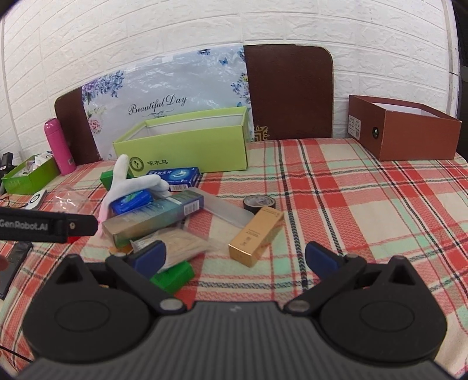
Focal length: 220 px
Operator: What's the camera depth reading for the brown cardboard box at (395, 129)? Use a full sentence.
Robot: The range from the camera to the brown cardboard box at (395, 129) is 33.5 cm.
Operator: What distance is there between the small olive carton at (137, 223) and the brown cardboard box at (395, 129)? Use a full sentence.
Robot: The segment joining the small olive carton at (137, 223) and the brown cardboard box at (395, 129) has a length of 47.2 cm.
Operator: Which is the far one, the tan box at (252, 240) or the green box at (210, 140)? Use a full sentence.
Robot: Between the tan box at (252, 240) and the green box at (210, 140), the greater distance from the camera belongs to the green box.
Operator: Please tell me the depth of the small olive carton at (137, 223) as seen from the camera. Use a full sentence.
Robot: The estimated depth of the small olive carton at (137, 223) from the camera is 23.4 cm.
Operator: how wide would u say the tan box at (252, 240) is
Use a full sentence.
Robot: Edge to edge, the tan box at (252, 240) spans 3.4 cm.
